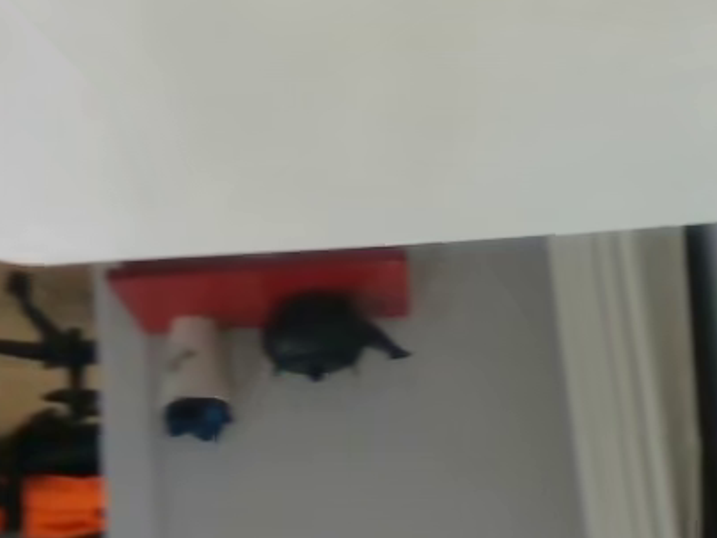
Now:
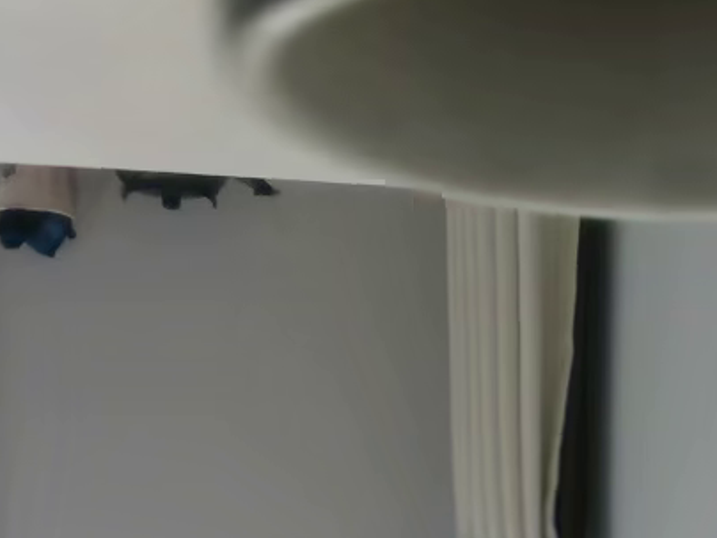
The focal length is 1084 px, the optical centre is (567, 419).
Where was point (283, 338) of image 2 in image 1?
[422, 487]
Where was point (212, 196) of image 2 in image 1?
[352, 364]
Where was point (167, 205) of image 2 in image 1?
[313, 378]
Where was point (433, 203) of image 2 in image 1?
[547, 348]
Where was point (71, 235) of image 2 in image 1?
[230, 419]
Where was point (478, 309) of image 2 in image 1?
[602, 421]
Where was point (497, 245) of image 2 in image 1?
[613, 358]
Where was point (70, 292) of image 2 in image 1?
[230, 468]
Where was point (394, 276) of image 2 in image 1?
[518, 418]
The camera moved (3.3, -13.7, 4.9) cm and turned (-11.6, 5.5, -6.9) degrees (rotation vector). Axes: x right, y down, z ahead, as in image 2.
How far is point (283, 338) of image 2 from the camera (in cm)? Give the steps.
In image 1: (422, 487)
Lens distortion: small
With the camera's turn undone = (422, 487) rotated by (11.6, -5.5, 6.9) degrees = (318, 241)
Shift in y = 241 - 338 = -97 px
Pixels from centre = 241 - 419 = -178 px
Depth = (focal length * move down - pixels from centre * move ahead) / shift = (1084 * (-13.7) - (-178) * 4.9) / (-97) = (-14850.8 - (-872.2)) / (-97) = -13978.6 / (-97) = 144.1 cm
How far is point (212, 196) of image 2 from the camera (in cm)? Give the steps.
In image 1: (352, 364)
Lens distortion: small
With the camera's turn undone = (352, 364) rotated by (11.6, -5.5, 6.9) degrees = (254, 101)
Shift in y = 101 - 196 = -95 px
Pixels from centre = 101 - 419 = -318 px
Depth = (focal length * move down - pixels from centre * move ahead) / shift = (1084 * (-13.7) - (-318) * 4.9) / (-95) = (-14850.8 - (-1558.2)) / (-95) = -13292.6 / (-95) = 139.9 cm
